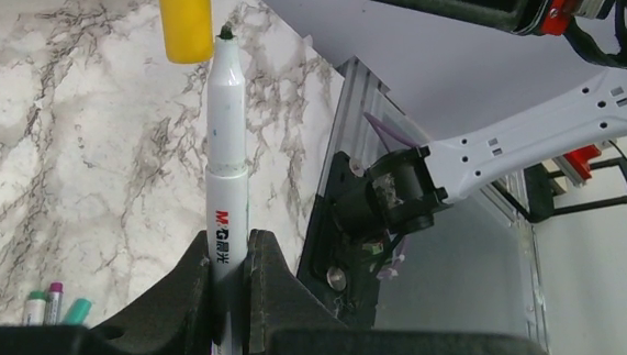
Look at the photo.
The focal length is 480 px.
(1) Let me know the depth of pixel (353, 56). (in centimeters) Just the number.
Solution: 80.1
(2) Which is further off, pixel (198, 150) or pixel (75, 248)?
Solution: pixel (198, 150)
(3) farther from camera: pixel (163, 55) than pixel (620, 124)?
Solution: yes
